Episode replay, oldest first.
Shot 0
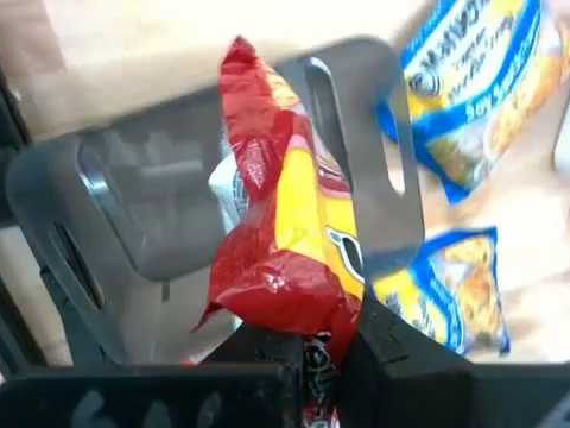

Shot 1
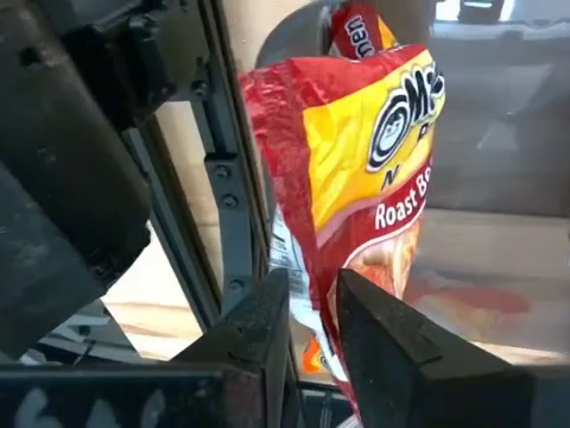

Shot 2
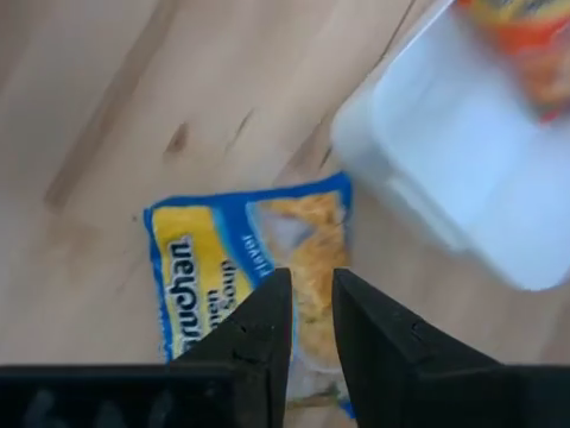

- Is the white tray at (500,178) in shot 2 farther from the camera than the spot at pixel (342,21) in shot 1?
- Yes
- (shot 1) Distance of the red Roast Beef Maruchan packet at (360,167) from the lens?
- 97 millimetres
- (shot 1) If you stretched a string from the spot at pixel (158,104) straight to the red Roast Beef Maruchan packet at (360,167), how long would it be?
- 81 millimetres
